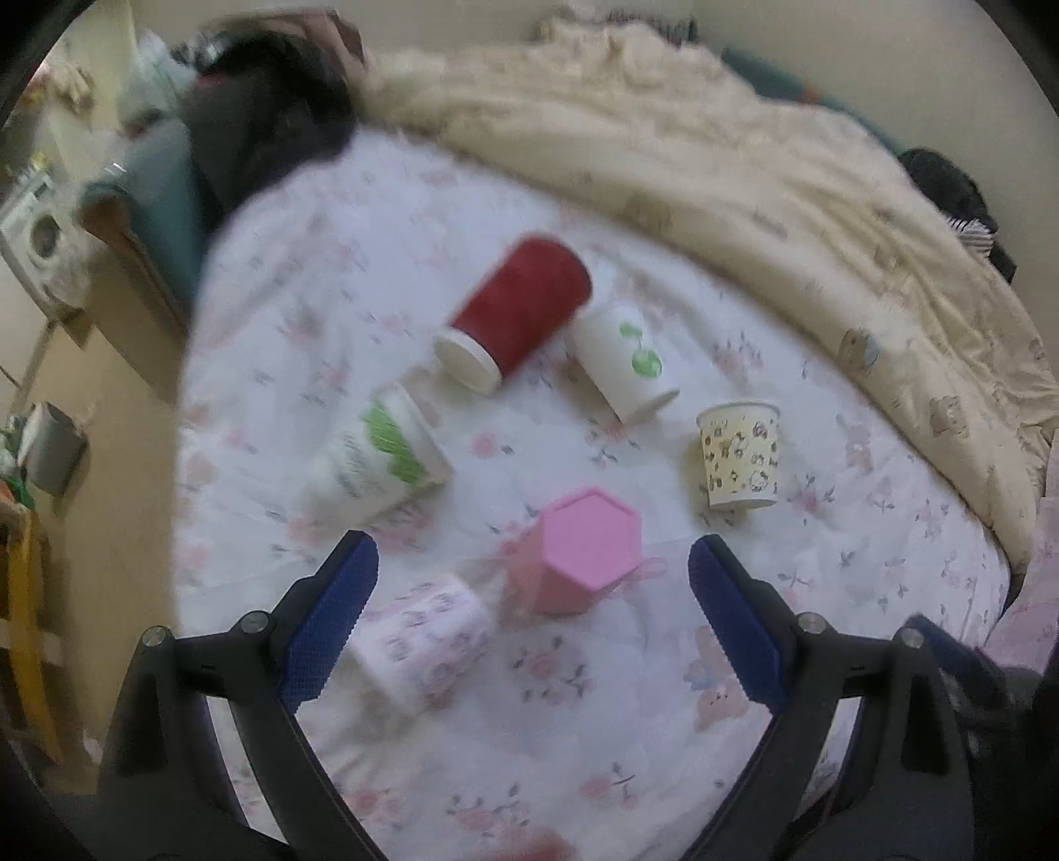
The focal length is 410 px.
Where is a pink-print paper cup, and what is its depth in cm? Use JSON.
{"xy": [414, 647], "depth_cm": 17.7}
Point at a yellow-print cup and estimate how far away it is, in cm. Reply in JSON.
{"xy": [740, 434], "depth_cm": 26.3}
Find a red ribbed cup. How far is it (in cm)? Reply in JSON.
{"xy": [523, 303], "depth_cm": 30.8}
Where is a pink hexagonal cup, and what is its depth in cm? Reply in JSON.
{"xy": [582, 542], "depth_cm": 18.2}
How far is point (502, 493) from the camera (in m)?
0.288
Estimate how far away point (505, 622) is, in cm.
24.4
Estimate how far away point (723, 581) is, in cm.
9.0
